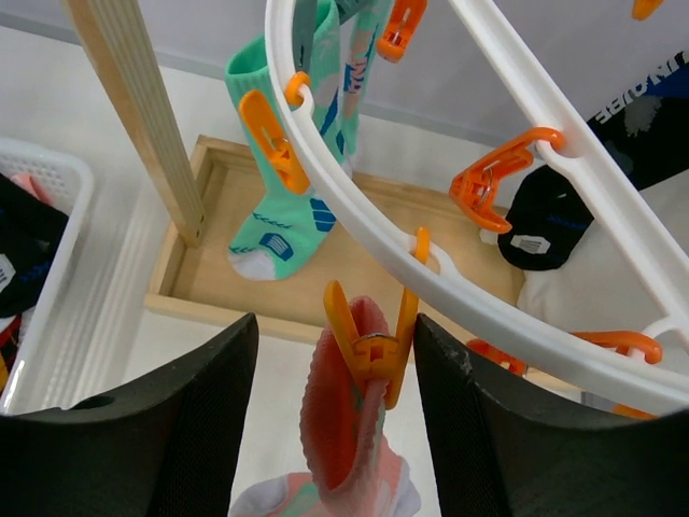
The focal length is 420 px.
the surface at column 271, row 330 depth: 19.8 inches
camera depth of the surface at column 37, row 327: 16.1 inches
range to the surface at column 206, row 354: 4.1 inches
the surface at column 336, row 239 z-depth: 23.5 inches
